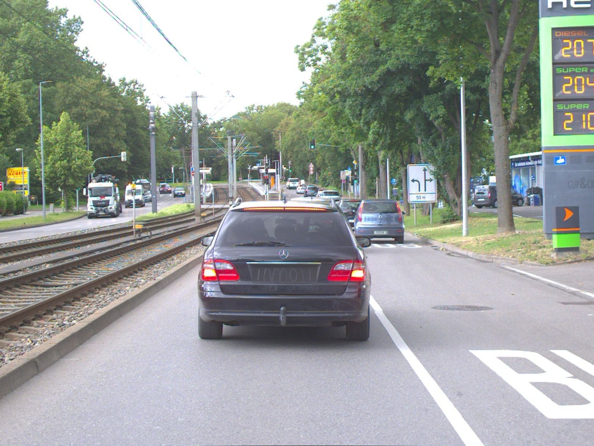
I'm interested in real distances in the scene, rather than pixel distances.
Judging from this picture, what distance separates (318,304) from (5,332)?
343cm

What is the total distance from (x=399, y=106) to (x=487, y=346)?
1580 inches

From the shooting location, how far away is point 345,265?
1207 centimetres

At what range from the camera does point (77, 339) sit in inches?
481

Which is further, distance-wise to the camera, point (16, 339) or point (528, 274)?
point (528, 274)

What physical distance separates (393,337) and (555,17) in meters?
19.0

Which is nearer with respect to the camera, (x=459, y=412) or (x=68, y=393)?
(x=459, y=412)

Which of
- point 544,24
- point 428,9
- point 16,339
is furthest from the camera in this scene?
point 544,24

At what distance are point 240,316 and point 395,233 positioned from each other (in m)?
29.4

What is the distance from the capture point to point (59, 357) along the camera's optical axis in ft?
36.8

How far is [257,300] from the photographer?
12089mm

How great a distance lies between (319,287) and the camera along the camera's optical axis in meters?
12.2

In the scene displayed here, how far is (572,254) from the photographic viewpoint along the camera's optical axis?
2794cm

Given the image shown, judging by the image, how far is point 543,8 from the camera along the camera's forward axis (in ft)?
126

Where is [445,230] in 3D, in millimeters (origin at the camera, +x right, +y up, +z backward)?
(5518, -301, -47186)

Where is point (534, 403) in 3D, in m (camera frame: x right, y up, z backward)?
(1.77, -1.33, -9.48)

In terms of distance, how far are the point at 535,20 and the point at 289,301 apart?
2664 centimetres

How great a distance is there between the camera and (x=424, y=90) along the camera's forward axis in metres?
53.4

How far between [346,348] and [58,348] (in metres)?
2.97

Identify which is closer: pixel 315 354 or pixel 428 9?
pixel 315 354

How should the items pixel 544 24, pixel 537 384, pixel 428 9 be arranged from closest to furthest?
pixel 537 384
pixel 428 9
pixel 544 24

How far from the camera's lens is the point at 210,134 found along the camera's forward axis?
72926 mm

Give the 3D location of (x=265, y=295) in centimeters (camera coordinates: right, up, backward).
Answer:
(-30, -68, -1208)
